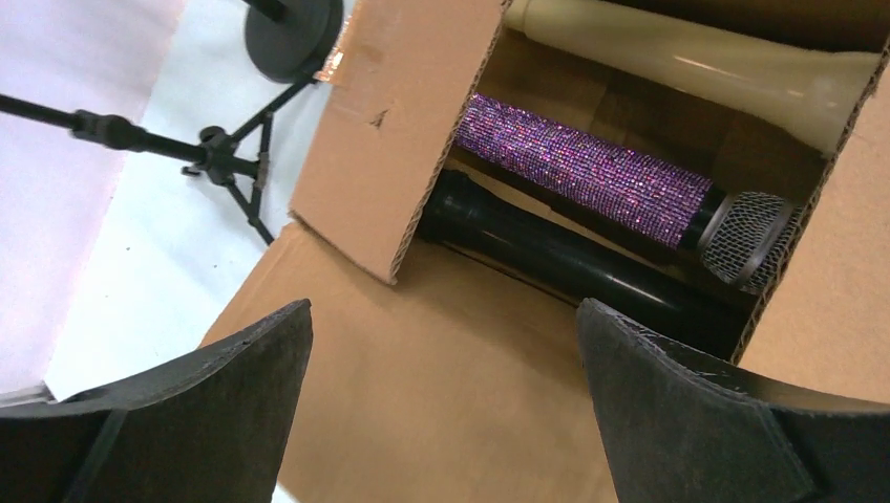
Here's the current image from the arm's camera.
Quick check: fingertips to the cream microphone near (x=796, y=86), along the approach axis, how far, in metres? Still 0.116 metres.
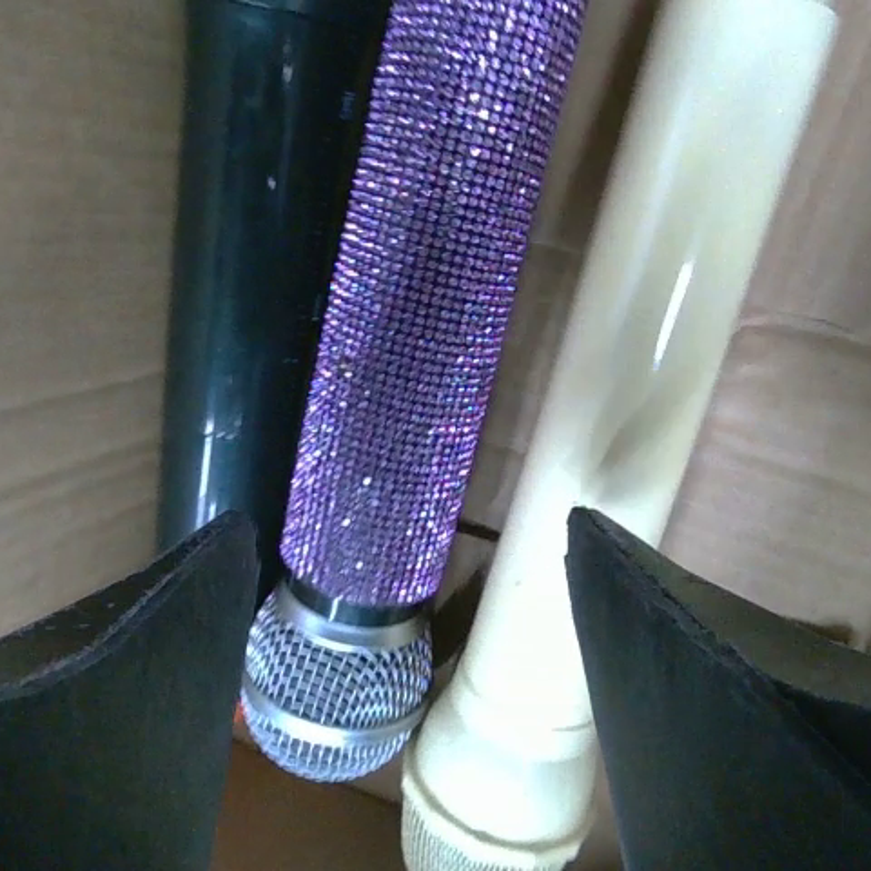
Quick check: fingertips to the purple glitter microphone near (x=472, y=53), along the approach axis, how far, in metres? Still 0.064 metres.
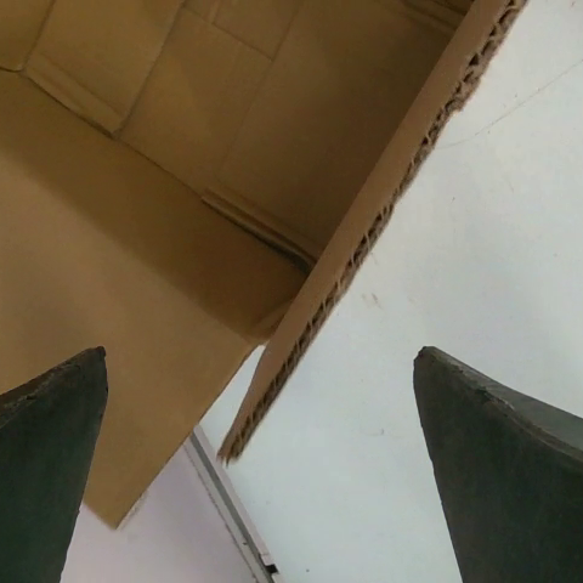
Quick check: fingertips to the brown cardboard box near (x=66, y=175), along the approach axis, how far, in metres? Still 0.152 metres.
